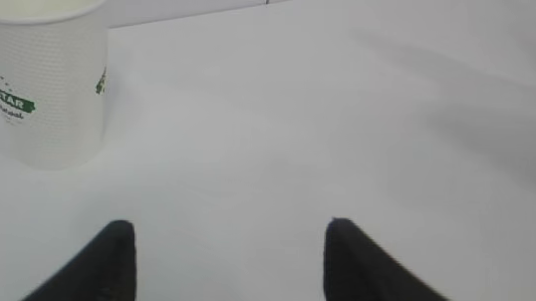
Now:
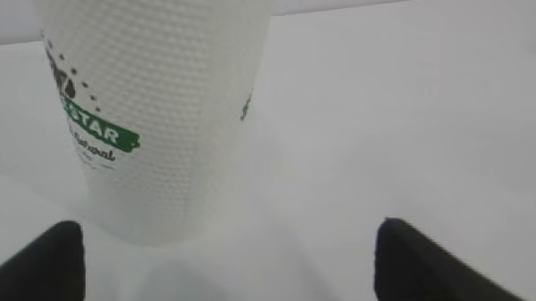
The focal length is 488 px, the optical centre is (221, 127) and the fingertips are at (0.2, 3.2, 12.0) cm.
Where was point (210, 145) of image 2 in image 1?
[77, 107]
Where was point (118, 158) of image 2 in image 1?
[25, 117]
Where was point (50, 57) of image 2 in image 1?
out of view
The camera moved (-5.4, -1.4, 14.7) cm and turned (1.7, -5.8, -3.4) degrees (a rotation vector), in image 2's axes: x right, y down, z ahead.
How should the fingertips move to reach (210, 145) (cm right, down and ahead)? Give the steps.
In image 1: (77, 107)
Lens distortion: small
With the camera's turn undone = (77, 107) rotated by (-1.7, 5.8, 3.4) degrees = (130, 115)
Disparity in x = 130 - 210 = -80 px
Pixels from centre = 130 - 221 = -91 px
Depth = (focal length * move right - pixels from centre * move ahead) / disparity = (488 * (-5.4) - (-91) * 14.7) / (-80) = (-2635.2 - (-1337.7)) / (-80) = -1297.5 / (-80) = 16.2 cm
Right of the camera = (x - centre x) * depth / focal length = (210 - 221) * 16.2 / 488 = -0.4 cm
Down from the camera = (y - centre y) * depth / focal length = (145 - 127) * 16.2 / 488 = 0.6 cm
From the fingertips = (right, down, depth) - fingertips = (-0.4, 0.6, 16.2) - (0.2, 3.2, 12.0) = (-0.6, -2.6, 4.2) cm
Would the fingertips close on that exact spot? no
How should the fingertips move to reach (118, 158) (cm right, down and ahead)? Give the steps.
In image 1: (25, 117)
Lens distortion: small
With the camera's turn undone = (25, 117) rotated by (-1.7, 5.8, 3.4) degrees = (81, 122)
Disparity in x = 81 - 118 = -37 px
Pixels from centre = 81 - 221 = -140 px
Depth = (focal length * move right - pixels from centre * move ahead) / disparity = (488 * (-5.4) - (-140) * 14.7) / (-37) = (-2635.2 - (-2058)) / (-37) = -577.2 / (-37) = 15.6 cm
Right of the camera = (x - centre x) * depth / focal length = (118 - 221) * 15.6 / 488 = -3.3 cm
Down from the camera = (y - centre y) * depth / focal length = (158 - 127) * 15.6 / 488 = 1.0 cm
From the fingertips = (right, down, depth) - fingertips = (-3.3, 1.0, 15.6) - (0.2, 3.2, 12.0) = (-3.5, -2.2, 3.6) cm
Would the fingertips close on that exact spot? no
